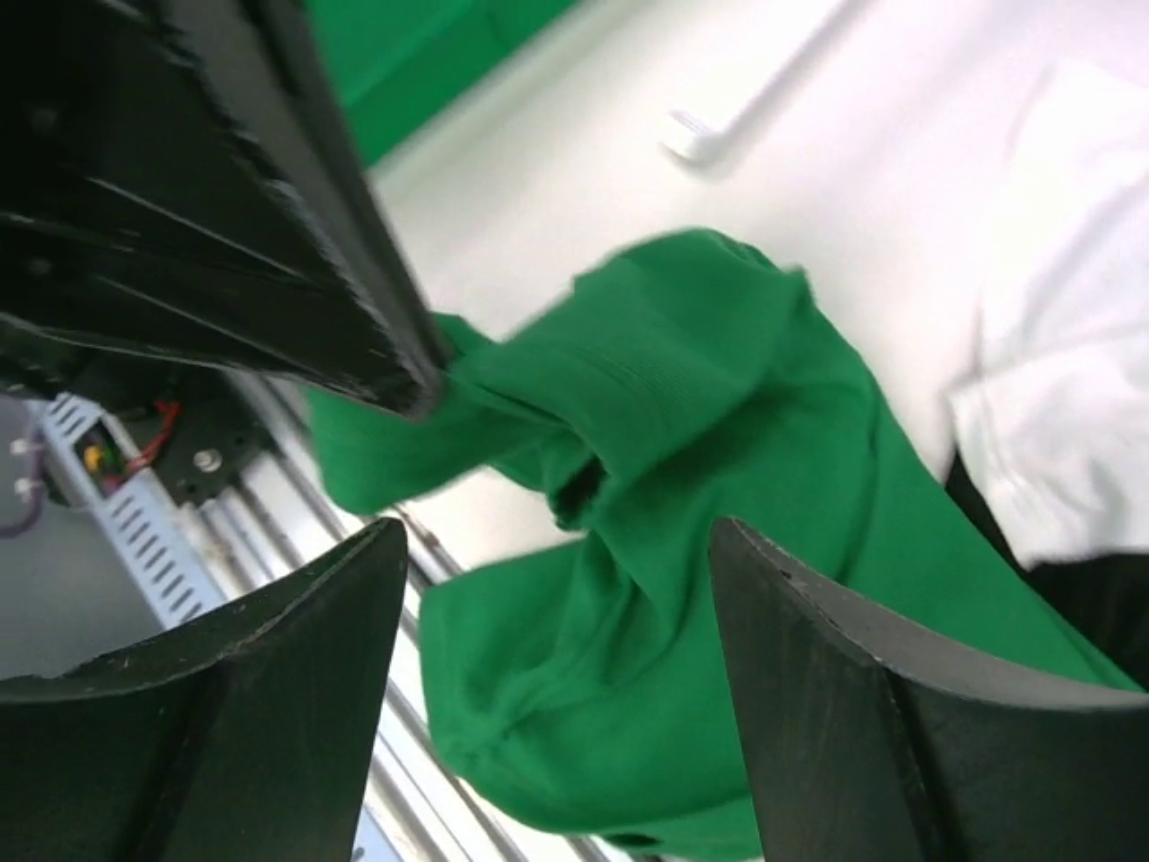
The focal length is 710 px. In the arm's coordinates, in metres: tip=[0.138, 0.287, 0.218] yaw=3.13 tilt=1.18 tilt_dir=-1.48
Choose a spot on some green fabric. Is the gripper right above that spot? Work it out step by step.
Green fabric: at (692, 372)
Where the gripper would land: (658, 596)
Offset right in the image ~ 0.025 m
Offset up in the image ~ 0.066 m
Image right, in the arm's axes = (cos(yaw), sin(yaw)) = (cos(3.13), sin(3.13)) = (-1.000, 0.012)
Image up, in the arm's axes = (-sin(yaw), cos(yaw)) = (-0.012, -1.000)
Move = offset right * image right + offset up * image up = 0.025 * (-1.000, 0.012) + 0.066 * (-0.012, -1.000) = (-0.026, -0.066) m
Target = tip + move = (0.138, 0.287) + (-0.026, -0.066) = (0.112, 0.221) m
Length of the move = sqrt((-0.026)**2 + (-0.066)**2) = 0.071 m
Lined up (within 0.02 m)? 0.071 >= 0.02, so no
